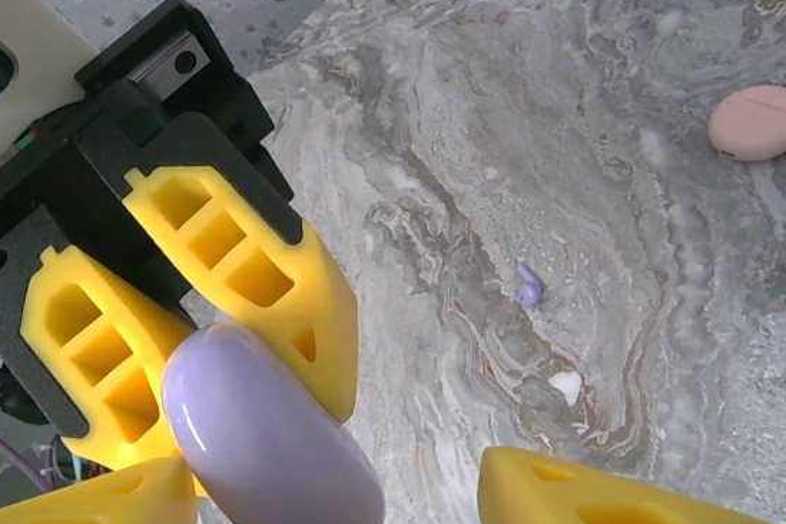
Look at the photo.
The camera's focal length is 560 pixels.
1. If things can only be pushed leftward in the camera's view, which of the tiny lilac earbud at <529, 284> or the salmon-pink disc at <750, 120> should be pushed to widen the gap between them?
The tiny lilac earbud.
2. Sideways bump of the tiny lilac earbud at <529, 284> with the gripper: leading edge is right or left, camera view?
Right.
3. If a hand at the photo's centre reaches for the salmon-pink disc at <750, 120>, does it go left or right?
Right.
